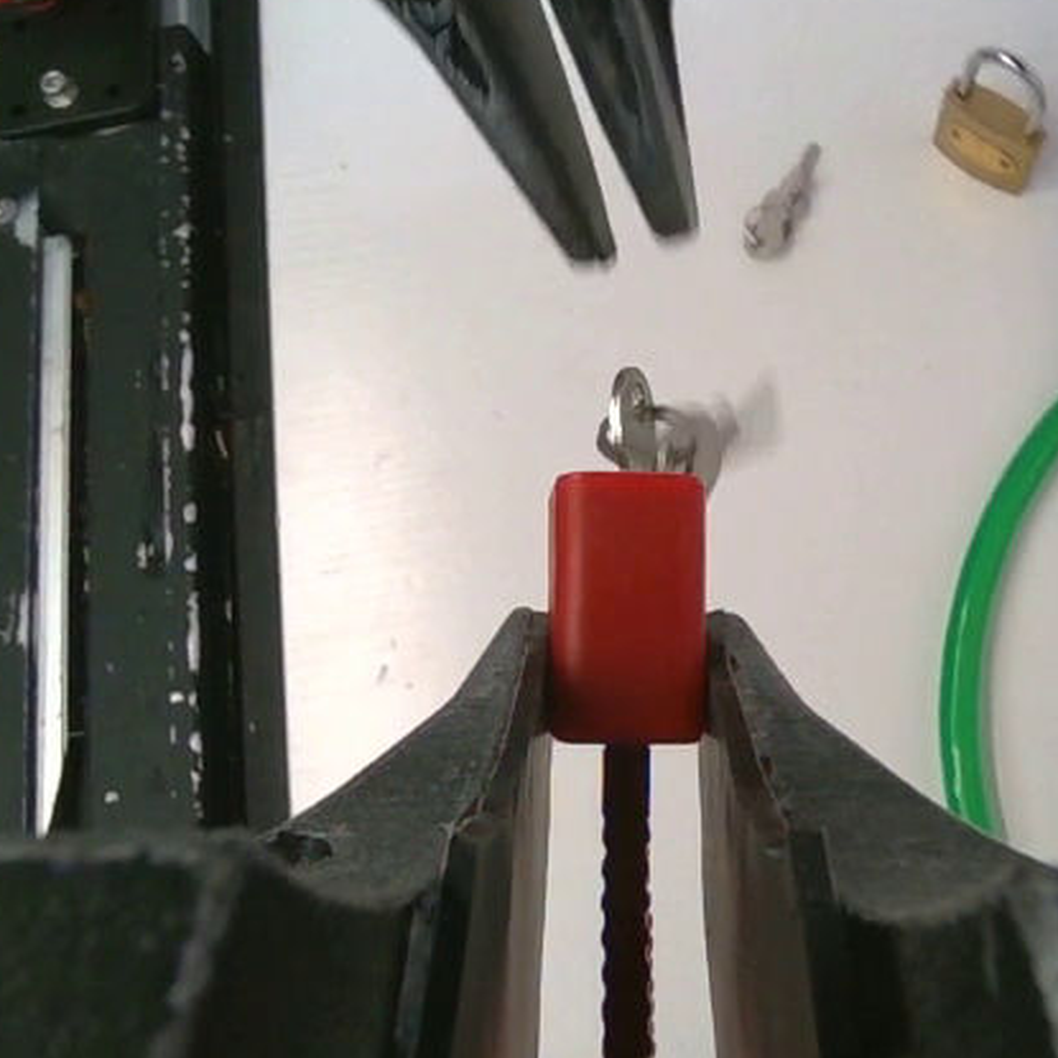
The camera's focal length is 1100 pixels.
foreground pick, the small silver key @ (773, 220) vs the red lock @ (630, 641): the red lock
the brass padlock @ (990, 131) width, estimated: 37 mm
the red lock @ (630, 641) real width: 17 mm
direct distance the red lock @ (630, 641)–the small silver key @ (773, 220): 294 mm
